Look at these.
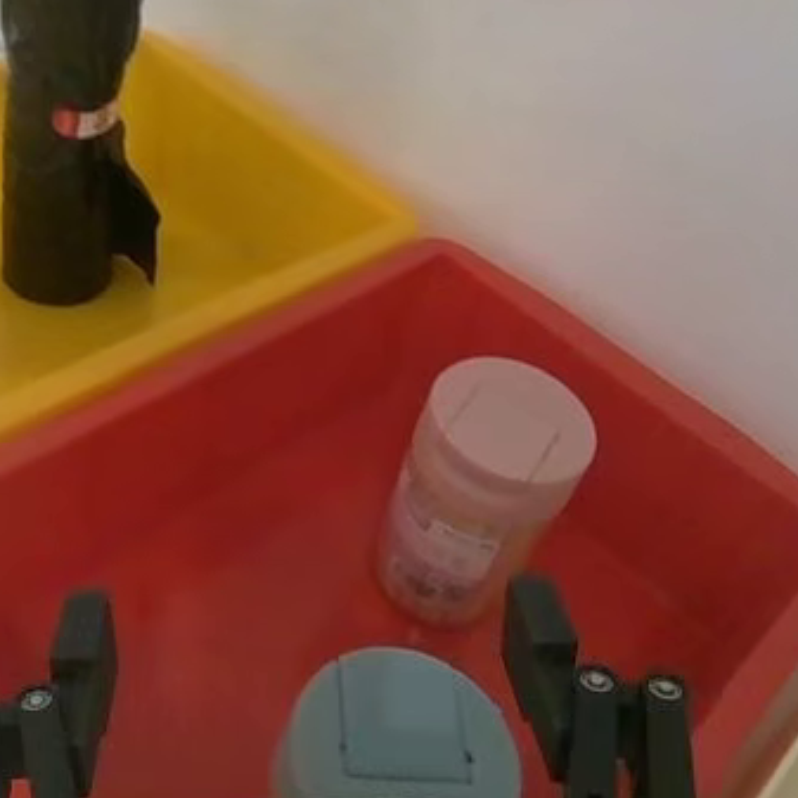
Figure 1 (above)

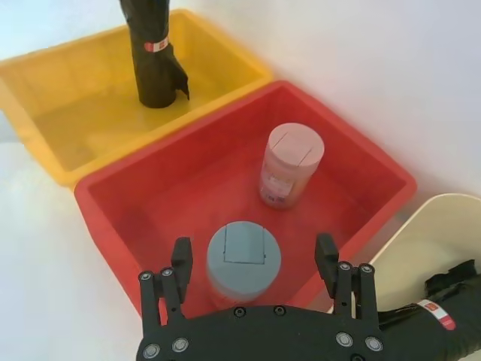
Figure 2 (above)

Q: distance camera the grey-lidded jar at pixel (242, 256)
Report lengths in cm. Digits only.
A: 19.4
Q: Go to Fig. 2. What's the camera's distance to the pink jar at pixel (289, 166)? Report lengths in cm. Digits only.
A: 24.7
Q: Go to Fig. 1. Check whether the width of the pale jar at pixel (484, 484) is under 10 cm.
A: yes
